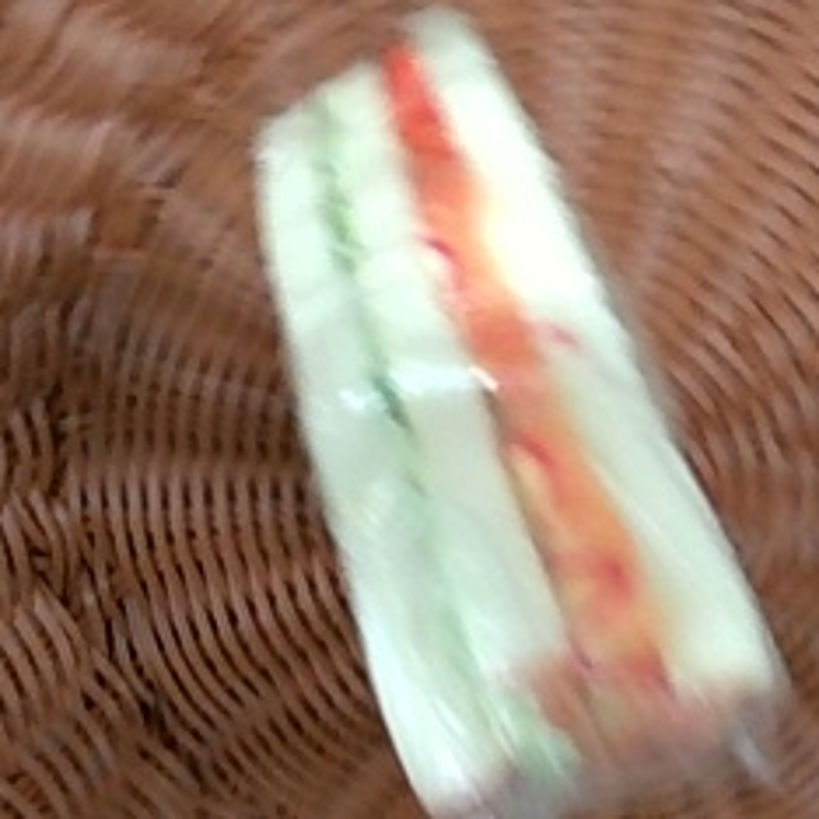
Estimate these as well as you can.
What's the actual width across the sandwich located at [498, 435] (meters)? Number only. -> 0.053
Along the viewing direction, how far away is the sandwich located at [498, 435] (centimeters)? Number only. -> 19.4
